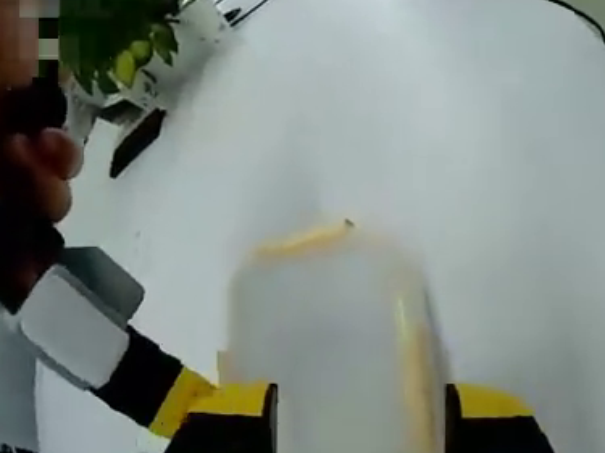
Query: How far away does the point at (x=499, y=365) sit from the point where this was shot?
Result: The point at (x=499, y=365) sits about 0.161 meters away.
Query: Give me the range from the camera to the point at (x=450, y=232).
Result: Depth: 0.209 meters.
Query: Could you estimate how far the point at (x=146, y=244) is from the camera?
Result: Somewhere near 0.433 meters.
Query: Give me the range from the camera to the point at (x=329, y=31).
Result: Roughly 0.392 meters.
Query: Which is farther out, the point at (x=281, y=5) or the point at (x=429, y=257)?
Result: It would be the point at (x=281, y=5).
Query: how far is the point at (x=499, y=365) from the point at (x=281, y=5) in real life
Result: About 0.619 meters apart.
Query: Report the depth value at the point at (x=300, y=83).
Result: Depth: 0.373 meters.
